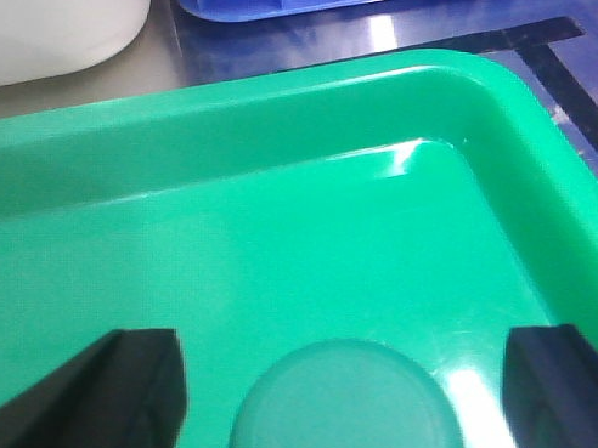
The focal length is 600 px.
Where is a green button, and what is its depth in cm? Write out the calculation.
Pixel: (348, 442)
Endpoints: (231, 437), (460, 437)
Apparent span = 460 - 231 = 229 px
Actual span ≈ 3.7 cm
Depth = focal length * actual span / apparent span = 600 * 3.7 / 229 = 9.7 cm
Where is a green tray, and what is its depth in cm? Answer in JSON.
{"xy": [399, 202], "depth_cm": 22.5}
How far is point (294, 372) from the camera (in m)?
0.103
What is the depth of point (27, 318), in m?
0.197
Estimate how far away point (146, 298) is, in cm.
20.2
